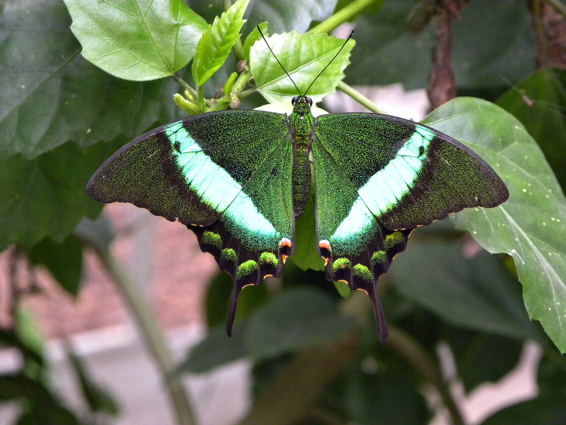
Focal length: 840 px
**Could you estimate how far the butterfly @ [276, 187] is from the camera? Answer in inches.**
approximately 6.6 in

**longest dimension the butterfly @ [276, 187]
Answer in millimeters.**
approximately 80 mm

